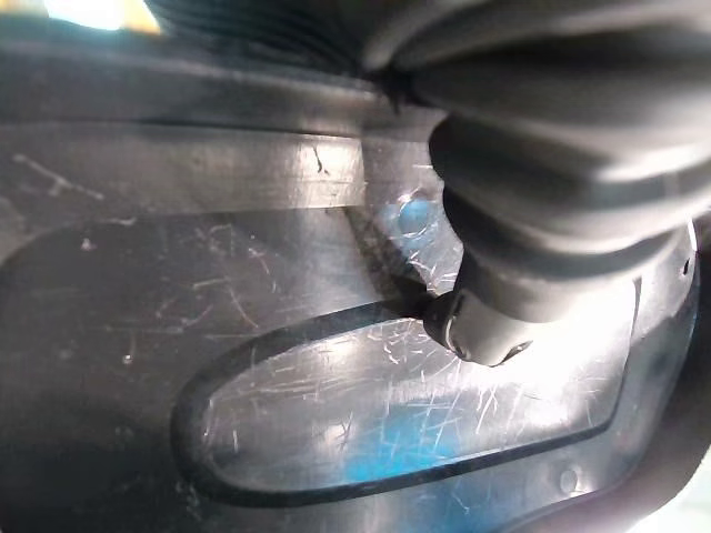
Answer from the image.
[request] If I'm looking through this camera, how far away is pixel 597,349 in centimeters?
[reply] 14.9 cm
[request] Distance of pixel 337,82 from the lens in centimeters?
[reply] 8.0 cm
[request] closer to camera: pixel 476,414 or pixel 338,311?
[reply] Pixel 338,311
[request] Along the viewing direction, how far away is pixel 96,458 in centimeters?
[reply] 9.4 cm
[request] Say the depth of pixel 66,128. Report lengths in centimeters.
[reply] 7.4 cm
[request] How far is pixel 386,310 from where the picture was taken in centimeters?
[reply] 10.6 cm
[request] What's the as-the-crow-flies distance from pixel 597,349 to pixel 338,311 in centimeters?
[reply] 12.3 cm
